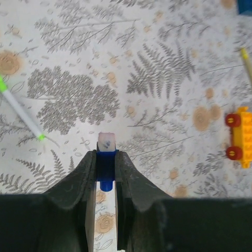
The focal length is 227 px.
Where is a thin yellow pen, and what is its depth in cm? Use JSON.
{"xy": [249, 68], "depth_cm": 48.6}
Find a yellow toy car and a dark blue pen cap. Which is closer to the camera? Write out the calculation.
Yellow toy car: at (241, 135), depth ≈ 43.1 cm
Dark blue pen cap: at (106, 167), depth ≈ 13.5 cm
Depths: 13.5 < 43.1
Closer to the camera: dark blue pen cap
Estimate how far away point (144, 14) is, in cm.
37.0
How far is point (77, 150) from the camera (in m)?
0.309
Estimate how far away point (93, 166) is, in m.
0.109
